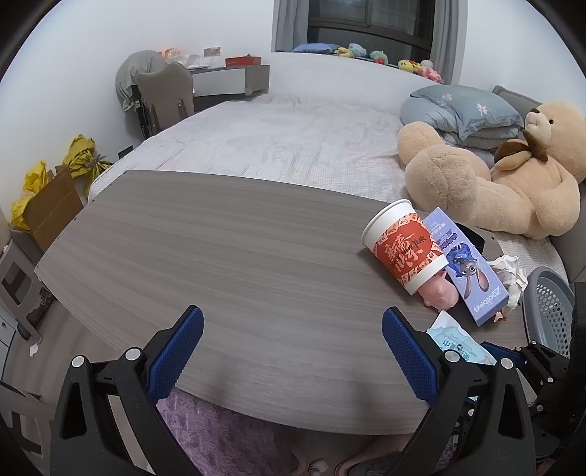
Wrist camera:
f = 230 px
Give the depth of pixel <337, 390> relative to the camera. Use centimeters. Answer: 14.8 cm
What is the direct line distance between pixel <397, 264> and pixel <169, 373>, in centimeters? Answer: 20.1 cm
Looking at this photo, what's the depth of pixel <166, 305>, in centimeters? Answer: 19.1 cm
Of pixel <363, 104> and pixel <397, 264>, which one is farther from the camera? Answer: pixel <363, 104>
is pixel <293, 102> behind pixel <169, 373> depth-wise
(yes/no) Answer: yes
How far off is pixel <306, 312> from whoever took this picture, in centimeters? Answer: 19.8 cm
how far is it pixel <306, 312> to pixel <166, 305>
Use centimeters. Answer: 13.7 cm
